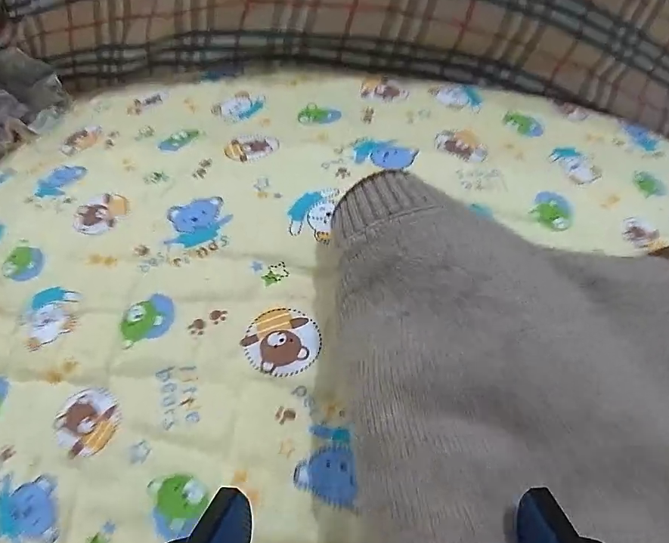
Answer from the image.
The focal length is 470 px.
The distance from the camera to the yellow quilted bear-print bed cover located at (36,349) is 18.5 cm.
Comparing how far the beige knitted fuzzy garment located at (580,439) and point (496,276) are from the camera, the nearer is the beige knitted fuzzy garment located at (580,439).
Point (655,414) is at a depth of 12.4 cm.
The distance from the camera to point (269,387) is 17.6 cm.
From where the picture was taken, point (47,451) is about 15.5 cm away.
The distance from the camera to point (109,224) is 22.9 cm.
